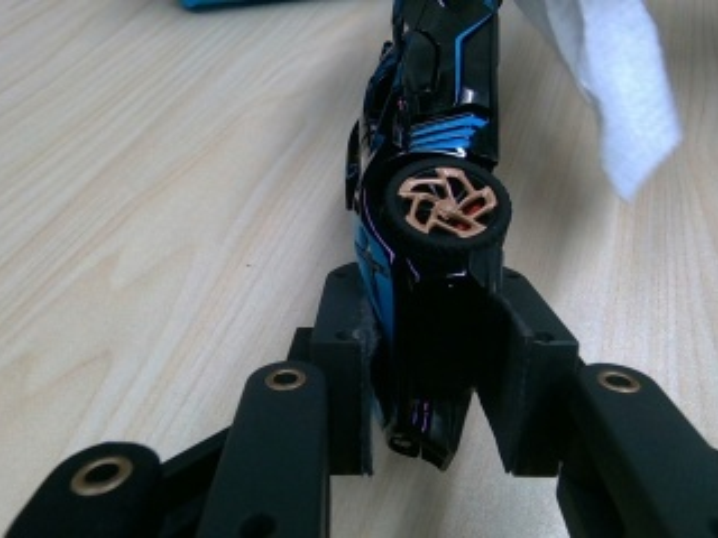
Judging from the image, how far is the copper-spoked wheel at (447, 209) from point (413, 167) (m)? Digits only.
0.009

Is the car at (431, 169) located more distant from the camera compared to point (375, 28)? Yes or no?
no

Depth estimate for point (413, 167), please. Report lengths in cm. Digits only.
7.4

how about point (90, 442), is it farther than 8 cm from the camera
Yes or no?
yes

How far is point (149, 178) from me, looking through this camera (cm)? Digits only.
18.5

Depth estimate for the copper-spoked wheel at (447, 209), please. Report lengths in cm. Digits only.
7.0

